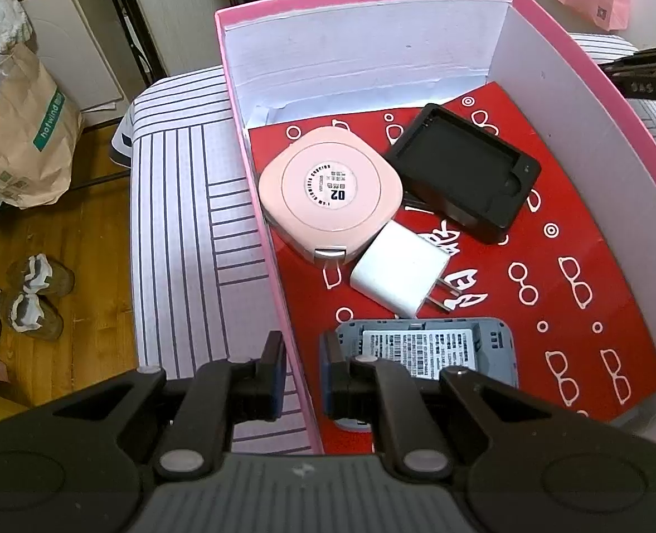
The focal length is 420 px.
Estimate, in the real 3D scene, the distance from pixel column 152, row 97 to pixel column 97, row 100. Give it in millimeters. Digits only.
1003
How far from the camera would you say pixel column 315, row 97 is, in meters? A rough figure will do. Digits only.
0.28
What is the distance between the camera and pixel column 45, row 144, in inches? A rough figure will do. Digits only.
31
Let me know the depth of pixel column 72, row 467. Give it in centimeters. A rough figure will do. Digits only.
5
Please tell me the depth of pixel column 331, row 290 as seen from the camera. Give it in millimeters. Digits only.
243
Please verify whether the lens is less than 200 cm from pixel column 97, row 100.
yes
